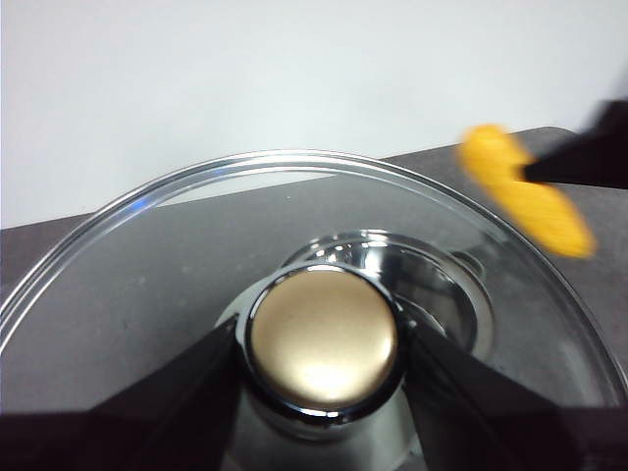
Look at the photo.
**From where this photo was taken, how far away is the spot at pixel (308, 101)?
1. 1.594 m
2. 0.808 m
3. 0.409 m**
2

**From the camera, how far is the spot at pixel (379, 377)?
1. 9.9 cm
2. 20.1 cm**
1

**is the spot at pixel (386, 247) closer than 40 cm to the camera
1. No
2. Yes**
1

